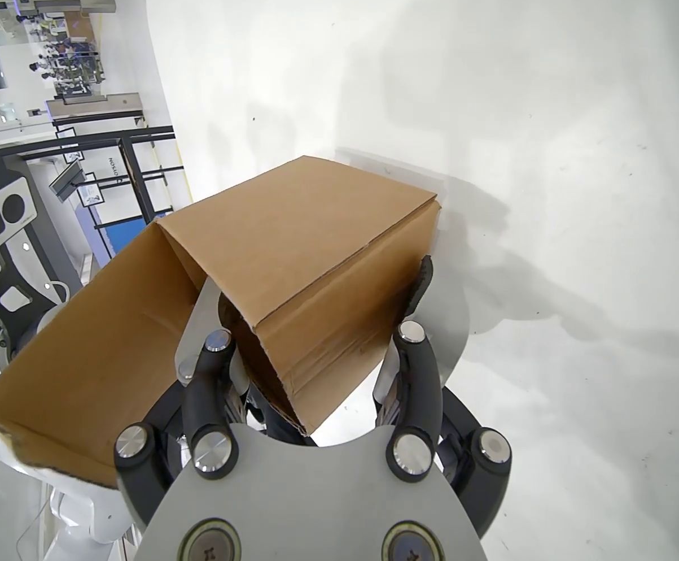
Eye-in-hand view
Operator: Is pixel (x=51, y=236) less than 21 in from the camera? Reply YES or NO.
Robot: NO
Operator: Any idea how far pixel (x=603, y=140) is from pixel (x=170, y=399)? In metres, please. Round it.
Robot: 0.14
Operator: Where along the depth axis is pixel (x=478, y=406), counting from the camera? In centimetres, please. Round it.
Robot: 14
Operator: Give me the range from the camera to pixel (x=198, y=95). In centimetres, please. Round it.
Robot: 26
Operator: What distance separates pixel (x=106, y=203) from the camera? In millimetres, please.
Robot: 3086
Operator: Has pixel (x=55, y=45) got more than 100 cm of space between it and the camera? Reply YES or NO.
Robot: YES
